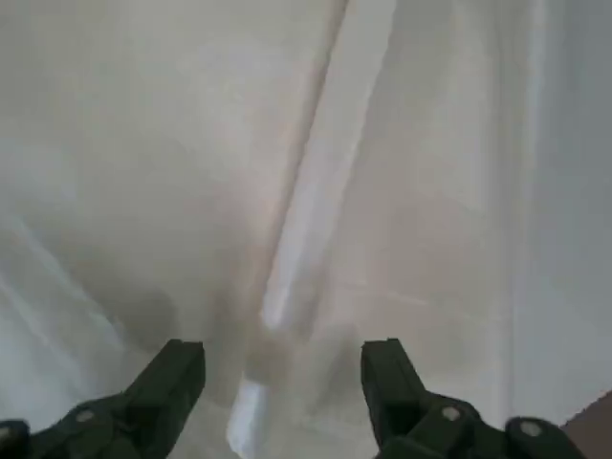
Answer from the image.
- At what distance from the camera does the cloth near 315,192 appear, in meters? A rough figure will do. Digits only.
= 0.18
- What's the depth of the surface at 96,138 in this frame, in meters? A rough figure will do. Digits only.
= 0.15
- Range to the surface at 139,338, in meters? A rough figure will do. Digits only.
= 0.17
- How far is the surface at 411,276 from where the picture was taken, in meters? A rough figure will do. Digits only.
= 0.20
